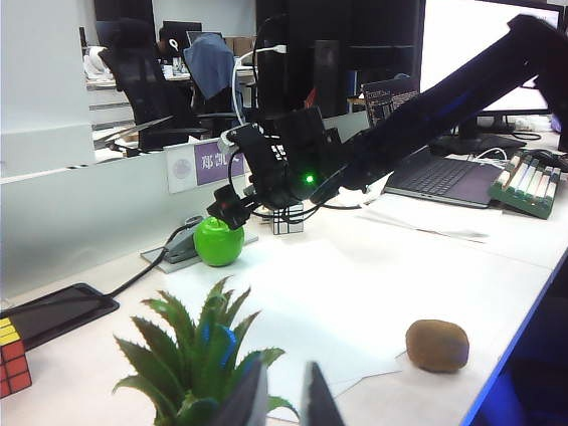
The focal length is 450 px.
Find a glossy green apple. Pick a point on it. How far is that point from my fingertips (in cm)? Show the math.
Where the fingertips would meet: at (285, 368), depth ≈ 9.5 cm
Glossy green apple: at (217, 244), depth ≈ 71.1 cm
Ahead = object depth − fingertip depth = 71.1 − 9.5 = 61.6 cm
Right of the fingertips ≈ -16.6 cm
Down from the fingertips ≈ 5.3 cm
Total distance = √(ahead² + right² + down²) = √(61.6² + (-16.6)² + 5.3²) = 64.0 cm
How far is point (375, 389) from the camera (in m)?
0.482
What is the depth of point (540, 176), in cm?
108.9
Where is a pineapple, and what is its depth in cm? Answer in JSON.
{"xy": [186, 375], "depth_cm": 24.2}
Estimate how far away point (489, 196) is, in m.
1.033
